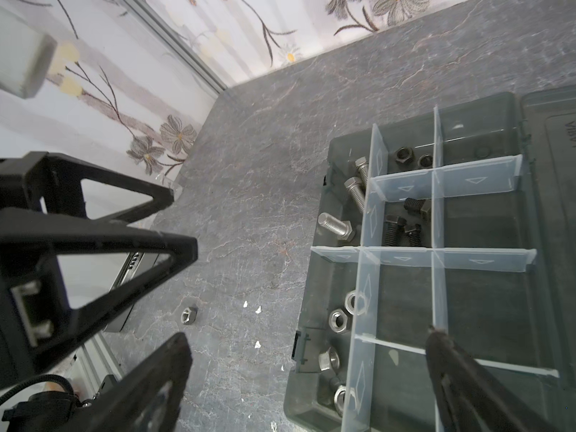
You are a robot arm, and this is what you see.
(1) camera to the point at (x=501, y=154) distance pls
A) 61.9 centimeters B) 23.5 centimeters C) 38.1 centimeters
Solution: B) 23.5 centimeters
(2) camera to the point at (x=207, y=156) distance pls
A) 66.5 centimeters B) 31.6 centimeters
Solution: A) 66.5 centimeters
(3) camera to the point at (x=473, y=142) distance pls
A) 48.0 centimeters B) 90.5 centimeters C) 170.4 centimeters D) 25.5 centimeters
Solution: D) 25.5 centimeters
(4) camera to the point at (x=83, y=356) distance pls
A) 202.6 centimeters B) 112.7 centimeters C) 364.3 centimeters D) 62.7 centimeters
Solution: D) 62.7 centimeters
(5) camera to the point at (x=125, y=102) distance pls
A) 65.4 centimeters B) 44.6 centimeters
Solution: A) 65.4 centimeters
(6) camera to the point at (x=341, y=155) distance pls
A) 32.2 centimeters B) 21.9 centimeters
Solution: A) 32.2 centimeters
